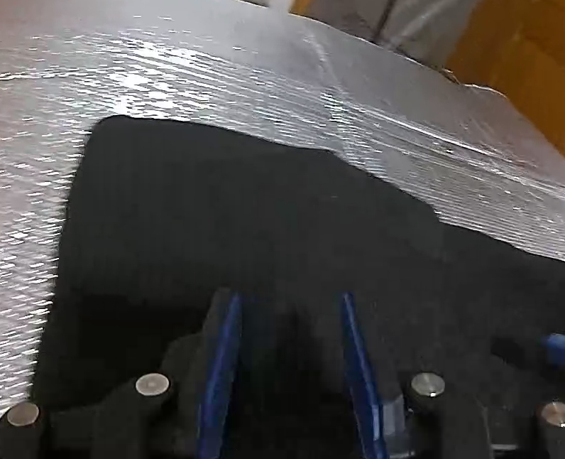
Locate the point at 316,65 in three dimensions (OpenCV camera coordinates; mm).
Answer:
(40, -189, 480)

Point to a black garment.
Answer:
(262, 213)

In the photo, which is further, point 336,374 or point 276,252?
point 276,252

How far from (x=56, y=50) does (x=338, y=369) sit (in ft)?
1.085

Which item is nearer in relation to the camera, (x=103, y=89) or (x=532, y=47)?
(x=103, y=89)

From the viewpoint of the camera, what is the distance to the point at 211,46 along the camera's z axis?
1.363ft

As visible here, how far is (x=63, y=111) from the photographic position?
0.257 meters

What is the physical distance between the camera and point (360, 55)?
587mm

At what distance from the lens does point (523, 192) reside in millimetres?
431

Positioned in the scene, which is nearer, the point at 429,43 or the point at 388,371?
the point at 388,371

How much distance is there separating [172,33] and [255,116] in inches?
6.65

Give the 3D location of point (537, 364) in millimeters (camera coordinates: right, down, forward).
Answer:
(152, 85, 222)

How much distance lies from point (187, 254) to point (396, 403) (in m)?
0.139

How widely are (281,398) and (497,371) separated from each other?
127 mm

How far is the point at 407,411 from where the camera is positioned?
0.074 m

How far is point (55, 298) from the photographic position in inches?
6.38

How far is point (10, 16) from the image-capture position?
335mm

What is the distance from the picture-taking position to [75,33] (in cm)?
34.7
